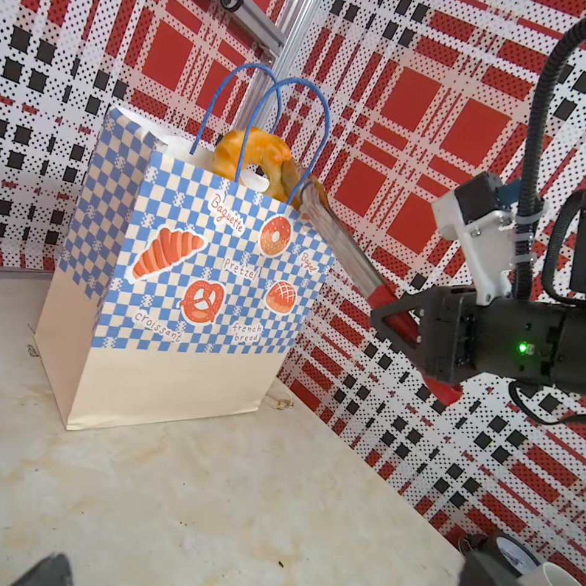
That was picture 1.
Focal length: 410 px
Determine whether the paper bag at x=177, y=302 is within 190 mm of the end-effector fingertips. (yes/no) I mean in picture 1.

no

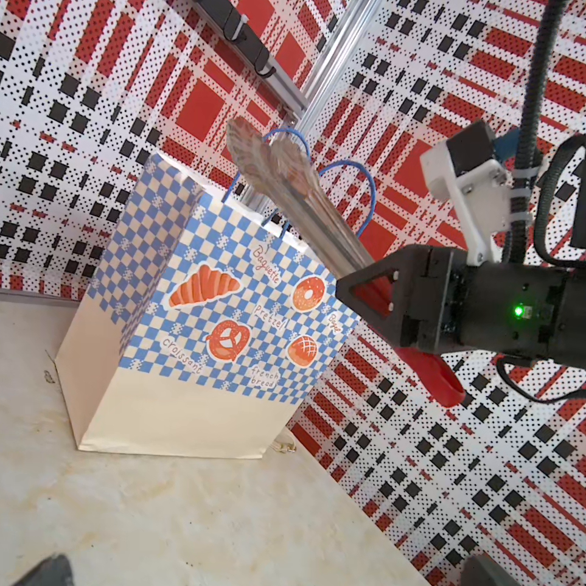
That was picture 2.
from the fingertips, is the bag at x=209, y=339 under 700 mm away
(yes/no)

yes

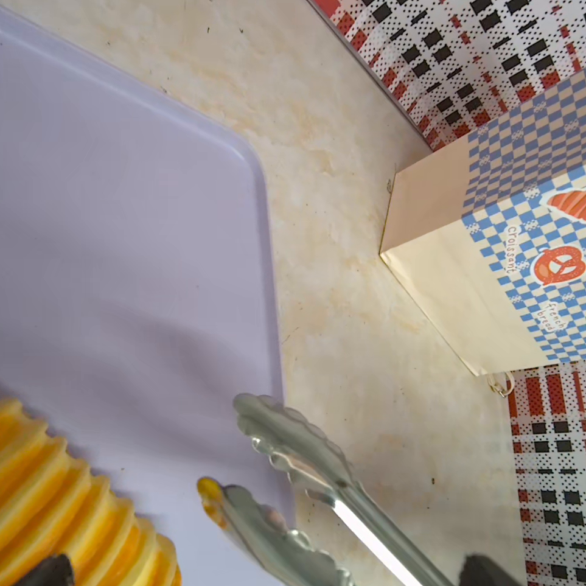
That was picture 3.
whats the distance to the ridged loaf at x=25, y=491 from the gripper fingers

129 mm

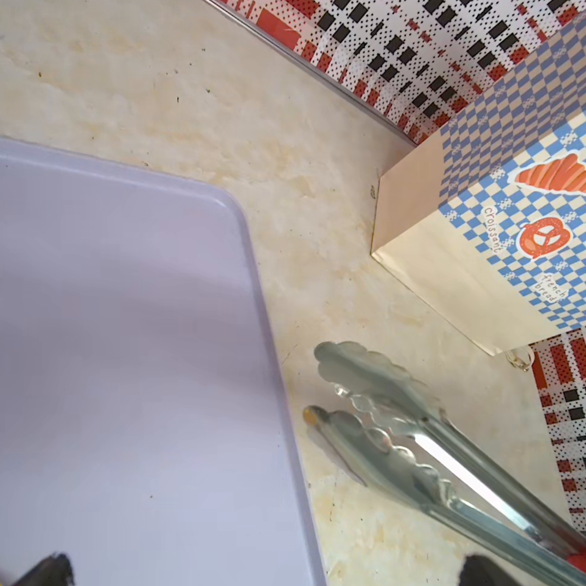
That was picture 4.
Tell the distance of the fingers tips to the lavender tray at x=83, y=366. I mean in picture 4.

232 mm

